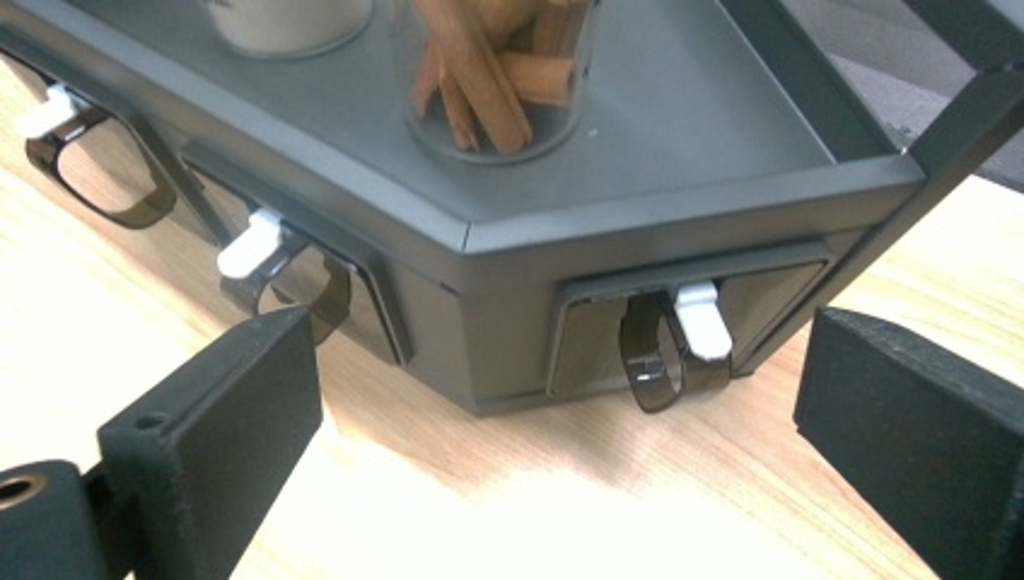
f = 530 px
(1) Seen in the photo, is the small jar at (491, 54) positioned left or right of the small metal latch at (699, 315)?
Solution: left
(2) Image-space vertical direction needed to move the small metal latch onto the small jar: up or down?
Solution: up
